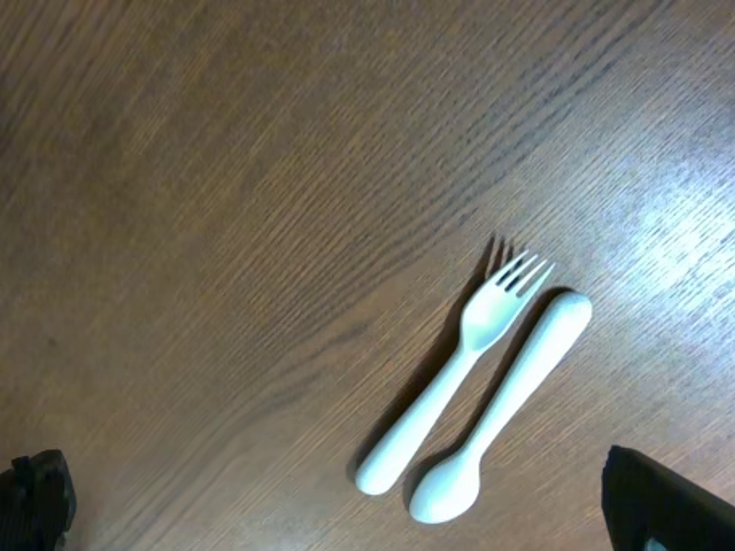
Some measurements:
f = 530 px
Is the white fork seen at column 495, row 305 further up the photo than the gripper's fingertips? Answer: Yes.
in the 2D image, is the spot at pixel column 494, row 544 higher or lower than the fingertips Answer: In the 2D image, the spot at pixel column 494, row 544 appears lower than the fingertips.
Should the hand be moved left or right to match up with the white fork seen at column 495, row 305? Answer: Looks like right.
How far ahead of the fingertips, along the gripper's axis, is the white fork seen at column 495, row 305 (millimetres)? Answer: Close to 157 millimetres.
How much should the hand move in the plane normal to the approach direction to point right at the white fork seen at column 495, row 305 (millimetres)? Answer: Go 82 millimetres right and 42 millimetres down.
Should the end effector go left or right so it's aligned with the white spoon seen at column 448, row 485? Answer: That's right.
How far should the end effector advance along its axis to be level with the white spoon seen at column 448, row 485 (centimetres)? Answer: Approximately 14.8 centimetres.
